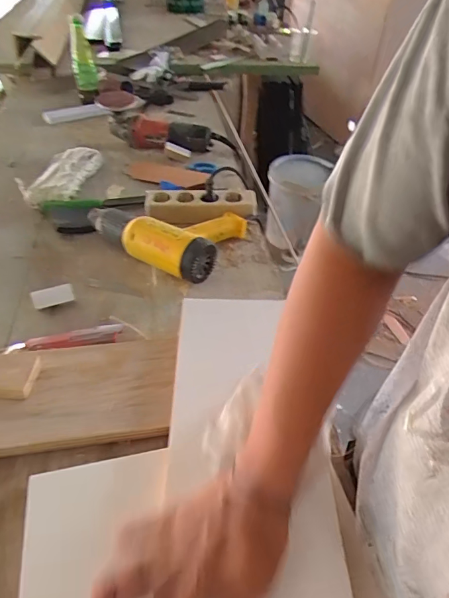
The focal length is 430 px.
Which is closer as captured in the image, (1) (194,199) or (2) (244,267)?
(2) (244,267)

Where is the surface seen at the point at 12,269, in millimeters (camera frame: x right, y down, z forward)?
(-349, -49, 715)

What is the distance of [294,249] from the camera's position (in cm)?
208.3

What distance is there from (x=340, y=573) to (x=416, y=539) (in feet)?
0.390

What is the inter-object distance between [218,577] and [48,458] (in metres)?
0.235

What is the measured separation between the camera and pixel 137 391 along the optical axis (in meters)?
0.513

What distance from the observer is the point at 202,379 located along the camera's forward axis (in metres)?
0.508

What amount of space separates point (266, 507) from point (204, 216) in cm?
54.8

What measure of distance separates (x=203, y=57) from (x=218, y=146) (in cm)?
65.9

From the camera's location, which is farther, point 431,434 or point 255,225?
point 255,225

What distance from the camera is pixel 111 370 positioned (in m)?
0.533

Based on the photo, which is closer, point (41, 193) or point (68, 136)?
point (41, 193)

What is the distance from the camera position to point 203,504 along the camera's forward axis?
36.7 cm

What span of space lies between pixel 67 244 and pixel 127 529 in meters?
0.526

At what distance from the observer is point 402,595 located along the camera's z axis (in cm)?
30.5

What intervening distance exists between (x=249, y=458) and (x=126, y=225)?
450 millimetres

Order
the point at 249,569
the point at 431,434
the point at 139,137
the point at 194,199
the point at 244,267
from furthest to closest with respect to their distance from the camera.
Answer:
the point at 139,137 → the point at 194,199 → the point at 244,267 → the point at 249,569 → the point at 431,434

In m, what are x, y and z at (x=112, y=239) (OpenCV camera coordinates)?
(-0.190, -0.101, 0.736)

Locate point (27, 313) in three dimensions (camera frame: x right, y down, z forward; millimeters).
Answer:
(-286, 22, 628)

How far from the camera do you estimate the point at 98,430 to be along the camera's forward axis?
18.64 inches

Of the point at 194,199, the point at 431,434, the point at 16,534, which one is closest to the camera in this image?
the point at 431,434

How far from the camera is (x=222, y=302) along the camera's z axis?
0.595 m

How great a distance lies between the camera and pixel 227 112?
4.990 ft
